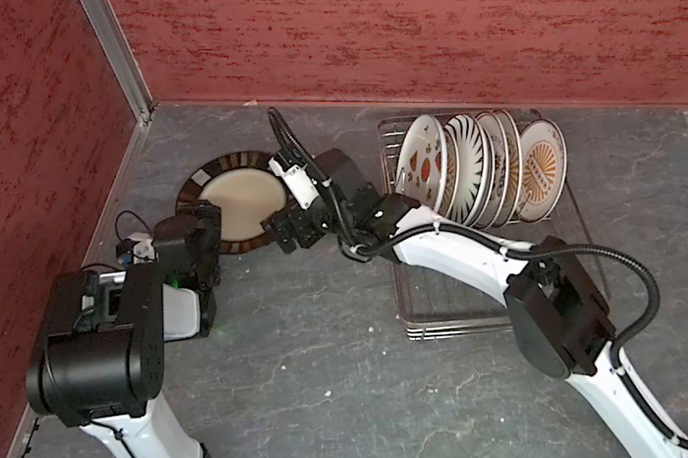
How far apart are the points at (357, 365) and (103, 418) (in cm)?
43.6
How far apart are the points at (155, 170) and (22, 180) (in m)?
0.279
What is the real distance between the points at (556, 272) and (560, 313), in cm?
6.0
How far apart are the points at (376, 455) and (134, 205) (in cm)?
62.4
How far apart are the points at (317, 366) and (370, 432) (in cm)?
12.6
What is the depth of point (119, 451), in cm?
55.2
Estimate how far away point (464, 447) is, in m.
0.819
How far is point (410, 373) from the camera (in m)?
0.885
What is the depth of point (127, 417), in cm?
51.4
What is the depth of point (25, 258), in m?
0.889
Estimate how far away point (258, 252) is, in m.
1.018
